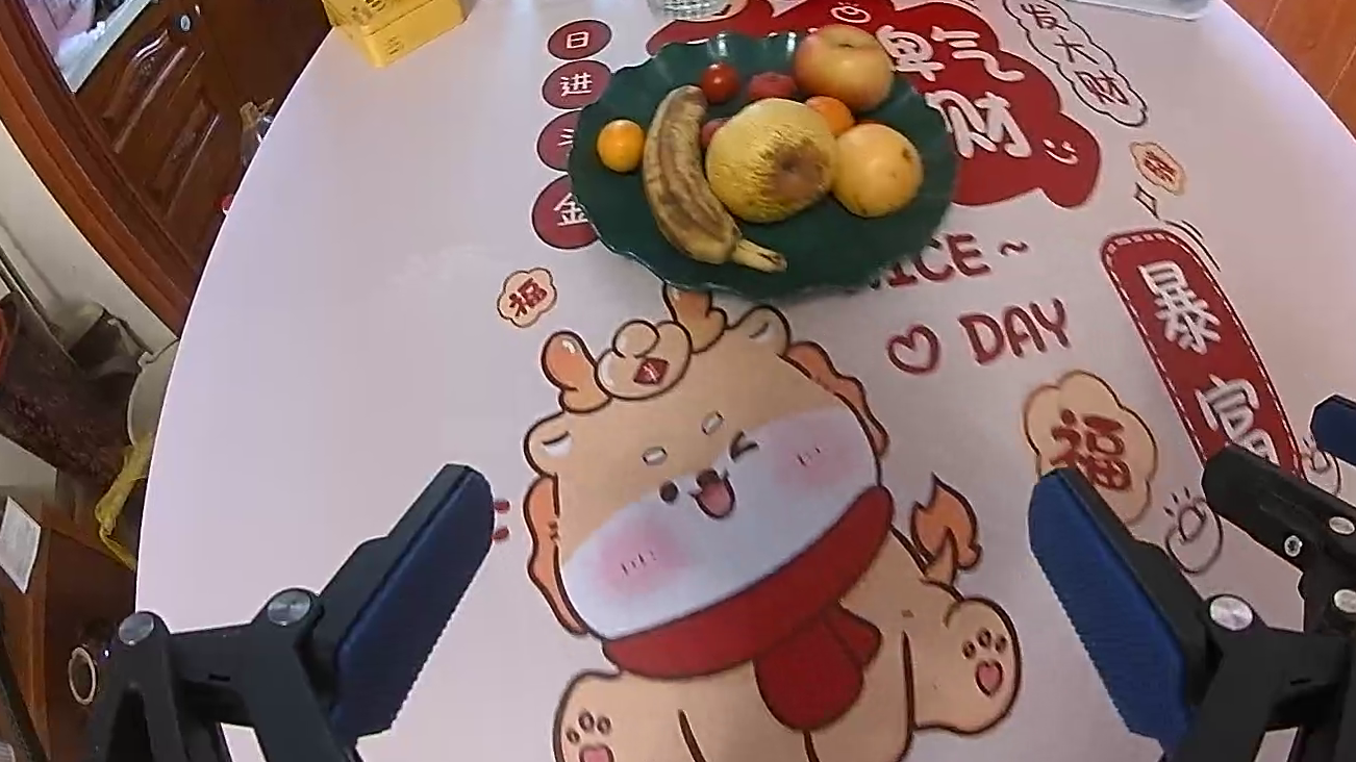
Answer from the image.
### Measure the width of the apple seen at (x=840, y=62) from the image.
66 millimeters or so.

### Between the apple seen at (x=840, y=62) and the rough yellow pear seen at (x=771, y=160), which is at greater depth?
That would be the apple.

### Hey, how wide's the rough yellow pear seen at (x=771, y=160)?
Just about 71 millimeters.

